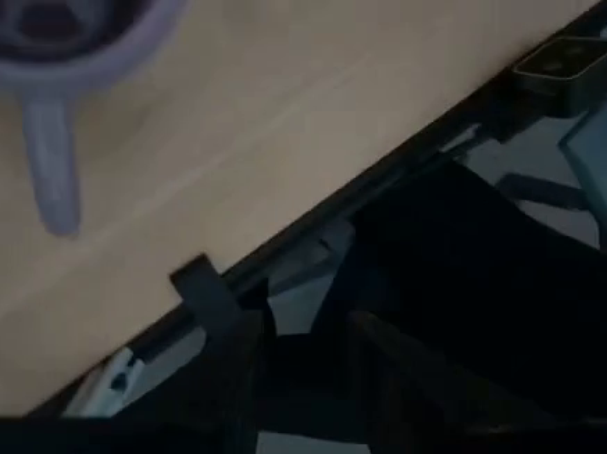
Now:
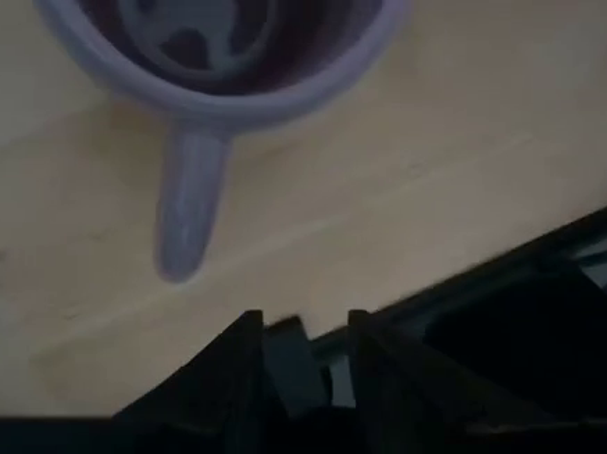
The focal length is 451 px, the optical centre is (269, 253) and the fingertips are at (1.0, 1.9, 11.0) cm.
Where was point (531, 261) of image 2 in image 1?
[403, 164]
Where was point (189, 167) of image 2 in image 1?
[40, 132]
